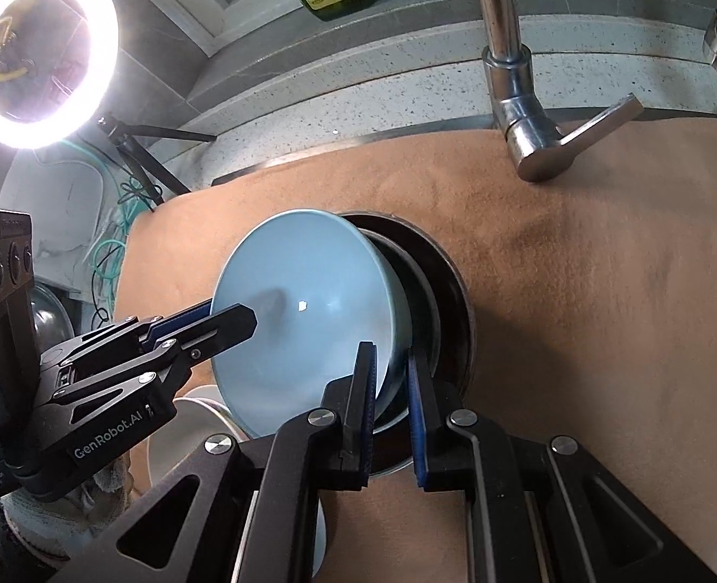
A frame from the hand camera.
1. Depth check: which is nearer the camera, the spot at <520, 367> or the dark metal bowl at <439, 294>?
the dark metal bowl at <439, 294>
2. Would the spot at <194, 83> be farther from the viewpoint than the spot at <428, 520>? Write 1 for yes and 0 for no.
1
3. Let me know the depth of the spot at <319, 319>.
167 millimetres
4. Is the spot at <179, 148> or is the spot at <238, 352> the farther one from the camera?
the spot at <179, 148>
5. How far is the spot at <524, 89> from where the picture was taken?
177 millimetres
6. Please determine how far apart the spot at <319, 319> and the dark metal bowl at <439, 294> are.
61 millimetres
